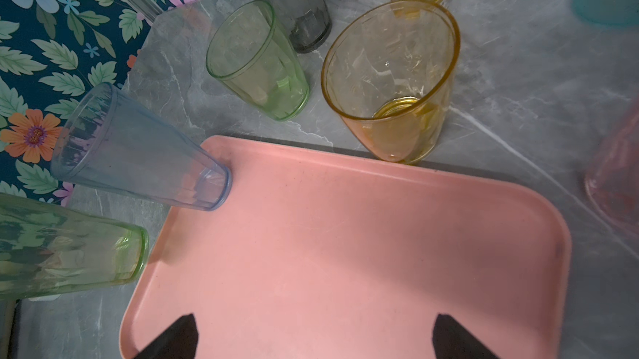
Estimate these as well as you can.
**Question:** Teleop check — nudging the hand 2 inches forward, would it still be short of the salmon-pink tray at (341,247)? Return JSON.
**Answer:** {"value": true}

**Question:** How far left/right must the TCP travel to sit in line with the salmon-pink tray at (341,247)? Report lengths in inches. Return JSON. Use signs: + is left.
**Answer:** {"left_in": -1.1}

